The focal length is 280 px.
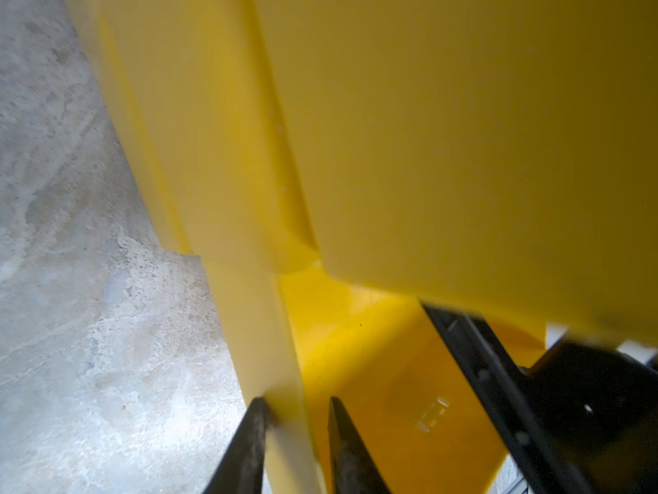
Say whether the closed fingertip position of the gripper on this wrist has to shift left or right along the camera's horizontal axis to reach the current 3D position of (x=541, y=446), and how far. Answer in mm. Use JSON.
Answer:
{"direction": "right", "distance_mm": 66}

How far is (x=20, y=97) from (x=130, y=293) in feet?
0.339

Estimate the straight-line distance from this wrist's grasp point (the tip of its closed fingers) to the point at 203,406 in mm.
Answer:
122

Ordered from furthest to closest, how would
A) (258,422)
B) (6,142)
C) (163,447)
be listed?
(163,447), (6,142), (258,422)

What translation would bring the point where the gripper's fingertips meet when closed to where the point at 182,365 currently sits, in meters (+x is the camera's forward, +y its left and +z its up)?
(0.074, 0.084, -0.021)

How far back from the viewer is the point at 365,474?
6.3 cm

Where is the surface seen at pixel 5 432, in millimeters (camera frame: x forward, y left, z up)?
(115, 159, -85)

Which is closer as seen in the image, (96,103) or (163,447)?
(96,103)

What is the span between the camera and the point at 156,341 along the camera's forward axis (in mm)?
158

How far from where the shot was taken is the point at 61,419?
0.422 feet

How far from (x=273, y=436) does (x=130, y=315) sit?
0.110 metres

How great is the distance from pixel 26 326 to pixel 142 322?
0.051 m

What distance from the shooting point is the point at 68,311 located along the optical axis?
13.0cm

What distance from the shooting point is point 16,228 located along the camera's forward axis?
0.116 meters

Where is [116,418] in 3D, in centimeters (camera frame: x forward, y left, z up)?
(14.5, 12.4, -9.3)

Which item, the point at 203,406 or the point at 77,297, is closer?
the point at 77,297

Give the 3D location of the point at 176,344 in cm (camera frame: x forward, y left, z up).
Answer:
(16.5, 9.8, -5.8)

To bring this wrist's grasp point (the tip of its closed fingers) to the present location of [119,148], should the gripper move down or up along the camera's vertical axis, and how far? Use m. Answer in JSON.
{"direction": "up", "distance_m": 0.103}

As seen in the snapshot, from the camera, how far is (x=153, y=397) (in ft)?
0.515

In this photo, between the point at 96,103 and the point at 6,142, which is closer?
the point at 6,142

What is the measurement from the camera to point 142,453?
15.4 cm

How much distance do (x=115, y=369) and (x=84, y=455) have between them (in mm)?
45

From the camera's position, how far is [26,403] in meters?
0.120

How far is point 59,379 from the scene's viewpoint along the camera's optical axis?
0.128m

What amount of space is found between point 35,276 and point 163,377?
85mm

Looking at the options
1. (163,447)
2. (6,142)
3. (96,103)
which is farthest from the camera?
(163,447)
